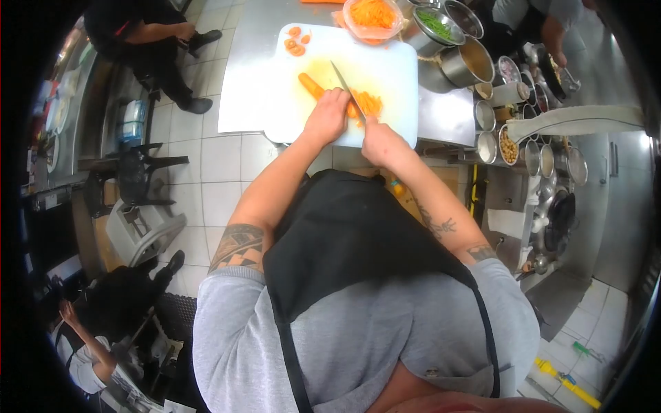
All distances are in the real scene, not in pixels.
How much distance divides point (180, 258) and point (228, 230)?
1358mm

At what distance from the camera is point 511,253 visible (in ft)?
3.323

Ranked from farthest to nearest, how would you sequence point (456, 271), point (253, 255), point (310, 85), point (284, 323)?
point (310, 85) → point (253, 255) → point (456, 271) → point (284, 323)

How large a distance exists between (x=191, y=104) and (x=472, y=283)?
1.678 meters

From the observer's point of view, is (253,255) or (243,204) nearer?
(253,255)

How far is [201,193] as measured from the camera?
1161 millimetres

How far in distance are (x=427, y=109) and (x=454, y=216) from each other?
1.256ft

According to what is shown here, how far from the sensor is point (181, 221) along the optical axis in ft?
3.510

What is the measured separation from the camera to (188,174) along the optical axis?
1118 mm

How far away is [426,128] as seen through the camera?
1.889 ft

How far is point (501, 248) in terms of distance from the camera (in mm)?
1129

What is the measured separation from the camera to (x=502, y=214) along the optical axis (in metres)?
1.072

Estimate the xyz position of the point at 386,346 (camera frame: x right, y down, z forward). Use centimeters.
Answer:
(3.4, 12.0, 14.6)

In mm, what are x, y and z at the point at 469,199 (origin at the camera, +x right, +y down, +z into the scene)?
(1020, -34, 1546)

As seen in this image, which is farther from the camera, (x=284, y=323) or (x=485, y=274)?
(x=485, y=274)

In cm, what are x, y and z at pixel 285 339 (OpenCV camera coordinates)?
(-5.1, 11.3, 14.5)

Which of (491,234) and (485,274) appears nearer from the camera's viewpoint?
(485,274)

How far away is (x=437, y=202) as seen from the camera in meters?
0.347

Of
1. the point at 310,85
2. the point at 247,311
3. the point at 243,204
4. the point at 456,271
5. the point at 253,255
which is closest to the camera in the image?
the point at 247,311

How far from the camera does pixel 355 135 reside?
499 mm

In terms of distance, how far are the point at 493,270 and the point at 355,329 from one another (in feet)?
0.778

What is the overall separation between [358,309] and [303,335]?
0.056m

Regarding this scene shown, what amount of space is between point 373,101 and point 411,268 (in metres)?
0.422
